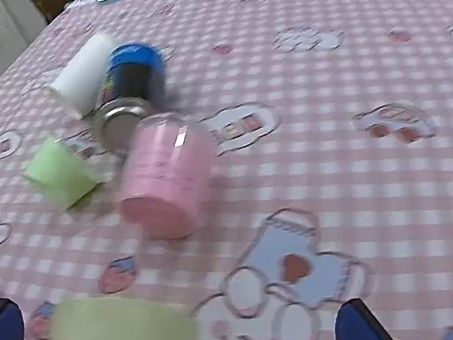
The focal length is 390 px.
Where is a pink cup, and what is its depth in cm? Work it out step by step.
Position in the image: (166, 170)
Opposite edges: (152, 238), (180, 115)
Span in the image = sqrt((180 - 152)**2 + (238 - 115)**2) = 126 px
Actual span ~ 9.0 cm
Distance = focal length * actual span / span in the image = 390 * 9.0 / 126 = 27.9 cm
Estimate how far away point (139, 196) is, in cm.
24.9
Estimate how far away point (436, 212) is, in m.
0.224
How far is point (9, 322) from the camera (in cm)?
10.1
